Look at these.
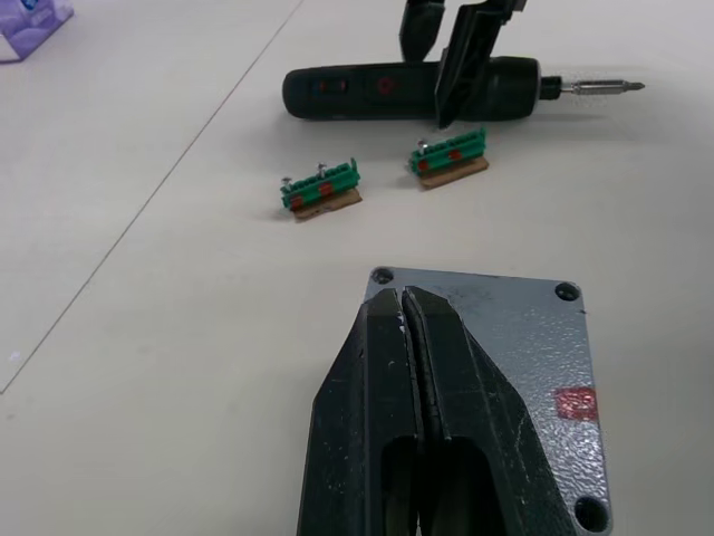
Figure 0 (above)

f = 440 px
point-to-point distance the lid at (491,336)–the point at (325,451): 79 mm.
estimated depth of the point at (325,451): 57 mm.
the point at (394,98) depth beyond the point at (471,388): 211 mm.
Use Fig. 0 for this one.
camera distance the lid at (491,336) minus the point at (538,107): -165 mm.
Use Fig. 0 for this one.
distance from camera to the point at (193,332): 211 mm.
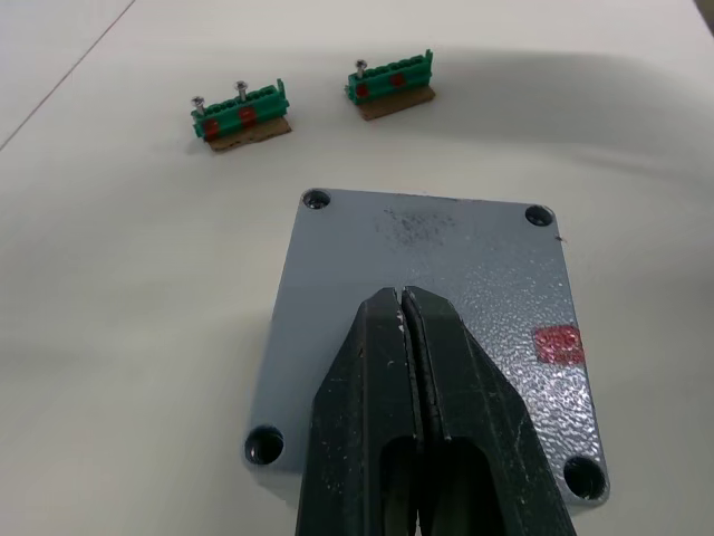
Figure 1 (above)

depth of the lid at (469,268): 111 mm.
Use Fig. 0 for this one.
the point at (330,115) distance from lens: 293 mm.
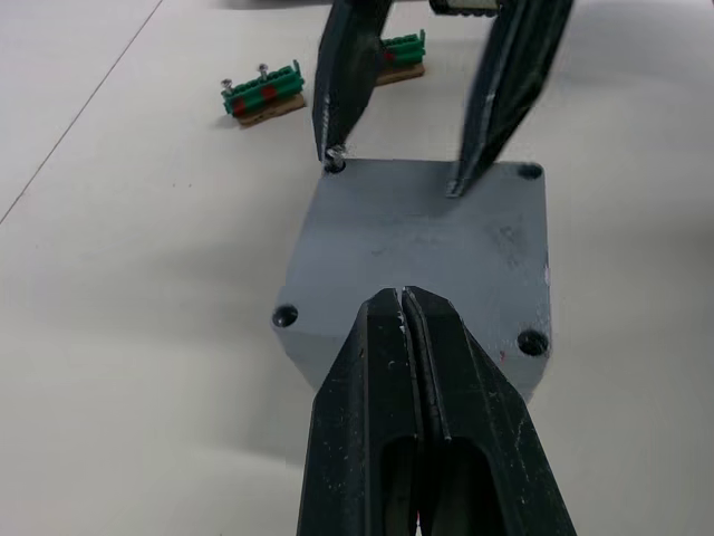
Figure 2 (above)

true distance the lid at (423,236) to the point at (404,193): 18 mm.
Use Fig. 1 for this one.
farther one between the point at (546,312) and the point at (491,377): The point at (546,312).
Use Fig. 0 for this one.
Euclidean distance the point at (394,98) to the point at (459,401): 247 mm.
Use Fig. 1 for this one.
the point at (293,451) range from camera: 80 mm.
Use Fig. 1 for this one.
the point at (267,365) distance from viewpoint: 94 mm.
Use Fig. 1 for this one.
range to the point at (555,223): 117 mm.
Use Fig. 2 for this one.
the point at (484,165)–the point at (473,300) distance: 41 mm.
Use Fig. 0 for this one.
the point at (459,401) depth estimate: 61 mm.
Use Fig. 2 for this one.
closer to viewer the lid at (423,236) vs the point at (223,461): The lid at (423,236).
